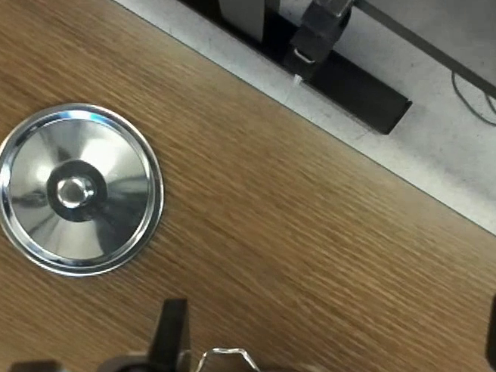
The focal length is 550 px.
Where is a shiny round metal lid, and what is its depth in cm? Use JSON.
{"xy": [78, 186], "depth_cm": 31.5}
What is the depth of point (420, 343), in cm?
32.7
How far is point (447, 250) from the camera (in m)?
0.32
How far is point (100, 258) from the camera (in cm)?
32.3
